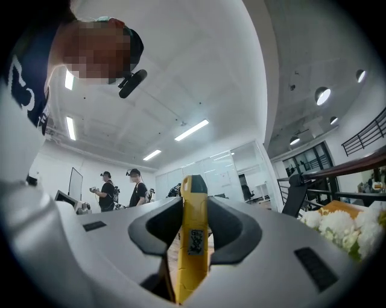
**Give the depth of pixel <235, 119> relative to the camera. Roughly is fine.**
317 cm

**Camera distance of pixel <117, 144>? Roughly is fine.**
412 cm

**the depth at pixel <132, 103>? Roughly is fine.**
242 cm

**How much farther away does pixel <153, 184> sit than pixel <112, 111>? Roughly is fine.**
277 cm

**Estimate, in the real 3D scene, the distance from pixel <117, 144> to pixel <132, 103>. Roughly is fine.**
297 cm

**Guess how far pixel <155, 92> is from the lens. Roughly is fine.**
228 cm

